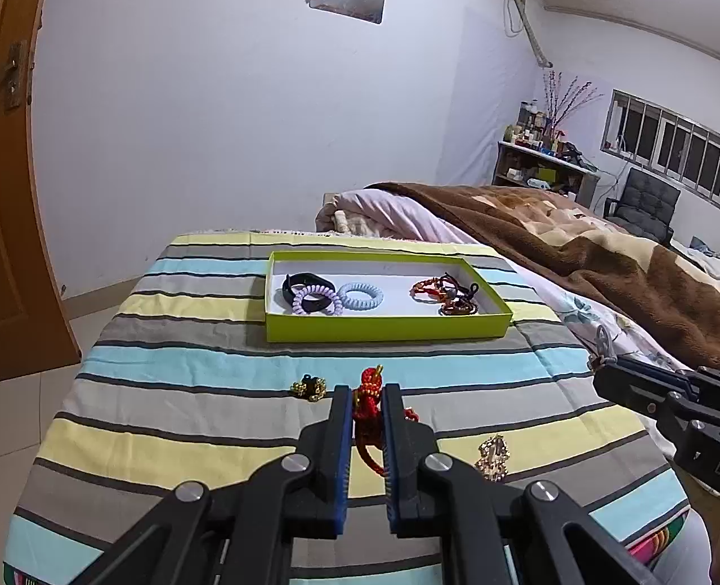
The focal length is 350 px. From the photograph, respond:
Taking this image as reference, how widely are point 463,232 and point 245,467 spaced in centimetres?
68.0

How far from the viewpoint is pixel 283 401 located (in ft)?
0.904

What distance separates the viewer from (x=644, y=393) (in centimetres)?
12.0

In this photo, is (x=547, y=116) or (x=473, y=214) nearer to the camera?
(x=473, y=214)

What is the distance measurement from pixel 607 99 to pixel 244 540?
305.8 cm

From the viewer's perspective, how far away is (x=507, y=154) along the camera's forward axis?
2339 millimetres

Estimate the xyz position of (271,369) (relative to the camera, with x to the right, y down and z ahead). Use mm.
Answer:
(-82, 70, 305)

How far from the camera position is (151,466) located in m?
0.195

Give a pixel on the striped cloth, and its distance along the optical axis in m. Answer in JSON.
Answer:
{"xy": [190, 363], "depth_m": 0.292}

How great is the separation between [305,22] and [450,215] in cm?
106.7

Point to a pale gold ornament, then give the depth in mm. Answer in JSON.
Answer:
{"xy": [494, 456], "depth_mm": 245}

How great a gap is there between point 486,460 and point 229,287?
1.143 feet

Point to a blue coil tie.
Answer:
(362, 296)

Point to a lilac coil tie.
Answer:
(317, 301)

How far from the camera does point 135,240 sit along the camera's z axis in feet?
3.725

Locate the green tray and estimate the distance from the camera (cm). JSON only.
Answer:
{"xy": [387, 325], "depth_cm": 34.9}

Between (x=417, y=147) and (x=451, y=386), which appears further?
(x=417, y=147)

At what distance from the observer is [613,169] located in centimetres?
198.6

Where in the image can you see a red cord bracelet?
(370, 403)

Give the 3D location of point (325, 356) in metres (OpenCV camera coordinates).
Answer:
(-0.033, 0.062, 0.331)

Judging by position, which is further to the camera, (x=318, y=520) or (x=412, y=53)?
(x=412, y=53)

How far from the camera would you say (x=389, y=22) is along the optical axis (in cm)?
130.1

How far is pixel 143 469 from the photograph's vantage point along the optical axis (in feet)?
0.623
